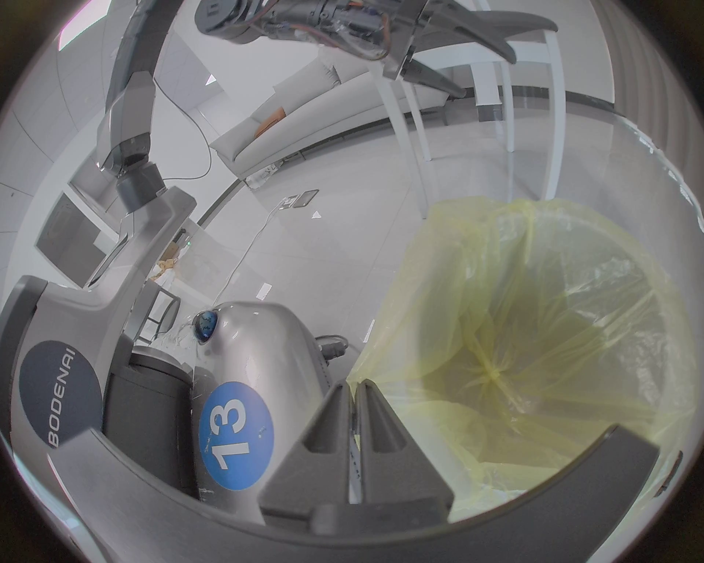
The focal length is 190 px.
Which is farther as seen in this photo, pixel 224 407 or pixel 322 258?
pixel 322 258

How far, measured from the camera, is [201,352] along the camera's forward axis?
0.196 meters

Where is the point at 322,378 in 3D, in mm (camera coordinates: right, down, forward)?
(-28, 92, 168)

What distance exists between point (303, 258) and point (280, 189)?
39.63 inches

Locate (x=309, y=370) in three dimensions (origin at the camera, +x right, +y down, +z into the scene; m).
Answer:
(-0.040, 0.083, 0.167)

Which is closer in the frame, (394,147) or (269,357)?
(269,357)

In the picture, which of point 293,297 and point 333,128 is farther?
point 333,128

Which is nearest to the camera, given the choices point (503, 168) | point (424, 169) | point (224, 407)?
point (224, 407)

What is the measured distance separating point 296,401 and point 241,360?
0.242 ft

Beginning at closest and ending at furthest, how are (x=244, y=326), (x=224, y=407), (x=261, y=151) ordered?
(x=224, y=407) < (x=244, y=326) < (x=261, y=151)

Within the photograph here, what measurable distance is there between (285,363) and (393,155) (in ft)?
3.338

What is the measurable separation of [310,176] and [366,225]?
85.3cm

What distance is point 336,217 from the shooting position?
714 millimetres

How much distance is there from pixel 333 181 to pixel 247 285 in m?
0.675

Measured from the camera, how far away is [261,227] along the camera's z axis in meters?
1.040

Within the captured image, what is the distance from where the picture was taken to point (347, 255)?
1.839ft

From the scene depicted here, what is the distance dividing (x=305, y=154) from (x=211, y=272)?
1.492 m

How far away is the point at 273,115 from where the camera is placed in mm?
1570

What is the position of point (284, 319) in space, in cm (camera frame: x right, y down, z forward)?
(-7.8, 4.3, 21.0)

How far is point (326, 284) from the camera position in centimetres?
53.1

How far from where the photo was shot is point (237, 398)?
142 mm

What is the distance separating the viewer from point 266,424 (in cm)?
12.5

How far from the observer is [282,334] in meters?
0.190
